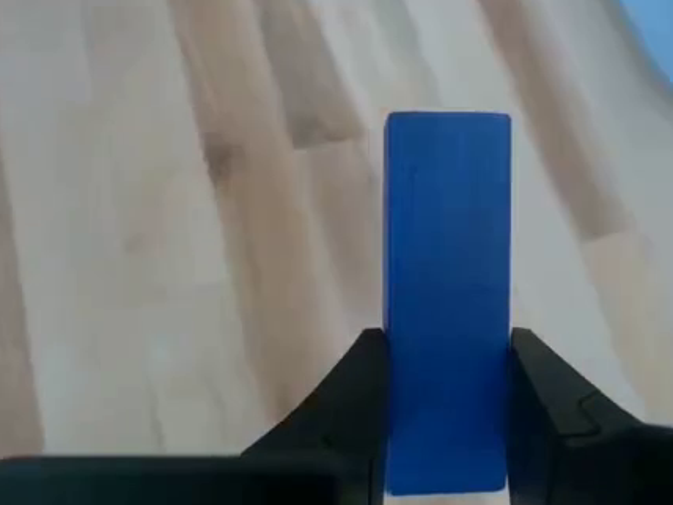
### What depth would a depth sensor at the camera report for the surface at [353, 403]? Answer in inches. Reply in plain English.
2.8 inches or so.

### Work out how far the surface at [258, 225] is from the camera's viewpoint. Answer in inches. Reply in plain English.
The depth is 9.8 inches.

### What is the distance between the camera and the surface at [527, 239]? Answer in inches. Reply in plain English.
Approximately 10.3 inches.

